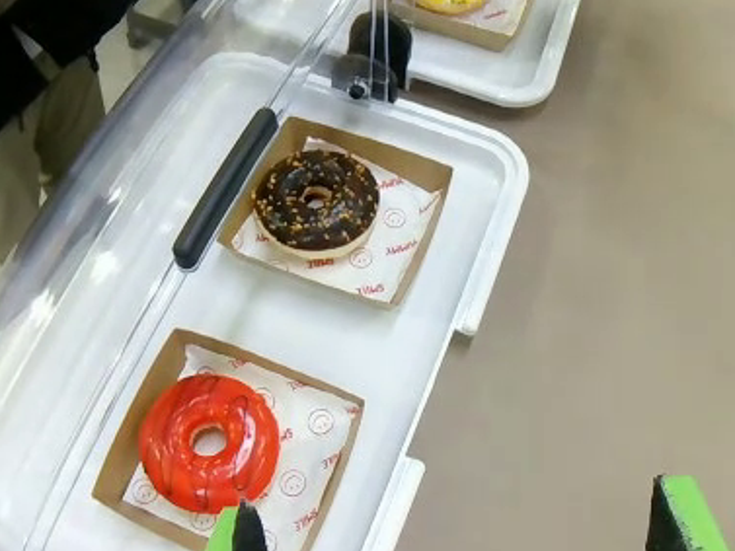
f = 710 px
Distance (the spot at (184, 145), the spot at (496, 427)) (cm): 33
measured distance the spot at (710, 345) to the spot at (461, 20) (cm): 38
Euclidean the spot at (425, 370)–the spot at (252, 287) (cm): 14
